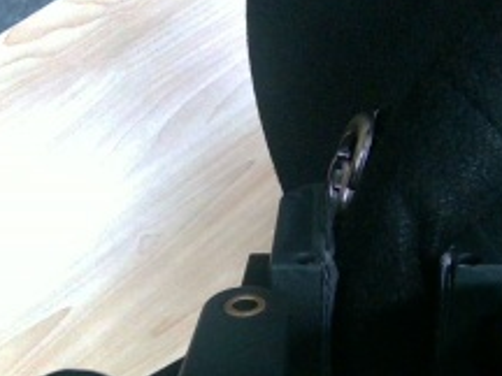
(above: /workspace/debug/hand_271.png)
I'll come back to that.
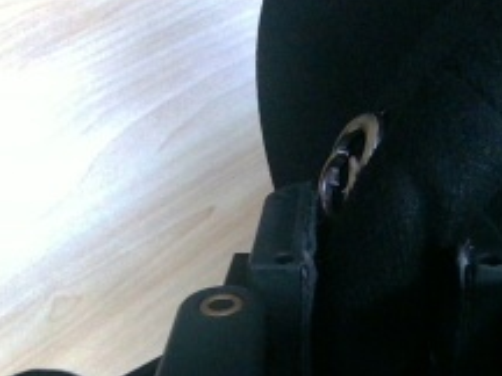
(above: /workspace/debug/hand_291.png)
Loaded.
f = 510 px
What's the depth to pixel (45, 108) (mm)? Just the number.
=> 316
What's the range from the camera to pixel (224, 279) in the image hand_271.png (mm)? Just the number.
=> 395
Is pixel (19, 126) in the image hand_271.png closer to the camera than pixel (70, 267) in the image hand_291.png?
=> no
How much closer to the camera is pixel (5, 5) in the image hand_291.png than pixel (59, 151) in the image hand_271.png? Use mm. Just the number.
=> 84
